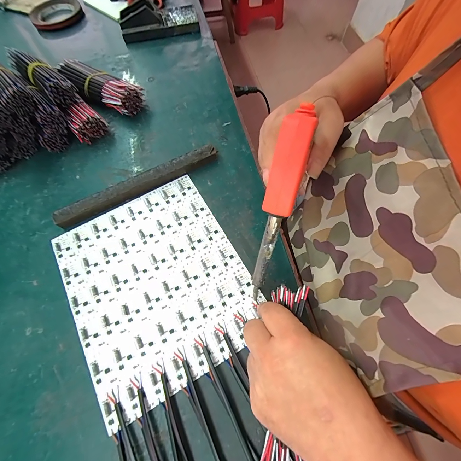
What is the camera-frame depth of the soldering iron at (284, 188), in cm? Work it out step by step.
Opposite edges: (305, 102), (254, 300)
Physical span parallel to the image plane ≈ 19.6 cm
Span in the image = sqrt((305 - 254)^2 + (300 - 102)^2) = 204 px
Focal length ≈ 230 px
Distance from the camera = focal length * physical span / span in the image = 230 * 19.6 / 204 = 22.1 cm
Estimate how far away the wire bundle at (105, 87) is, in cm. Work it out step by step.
Opposite edges: (56, 69), (144, 104)
Physical span parallel to the image plane ≈ 16.4 cm
Span in the image = sqrt((144 - 56)^2 + (104 - 69)^2) = 95 px
Distance from the camera = focal length * physical span / span in the image = 230 * 16.4 / 95 = 39.7 cm
